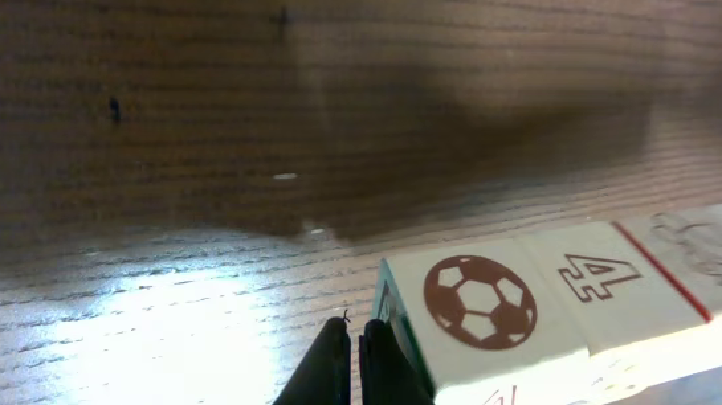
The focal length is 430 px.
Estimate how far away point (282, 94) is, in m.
0.097
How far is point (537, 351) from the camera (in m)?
0.080
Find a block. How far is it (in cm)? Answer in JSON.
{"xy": [632, 313], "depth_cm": 8.9}
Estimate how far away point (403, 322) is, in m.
0.085
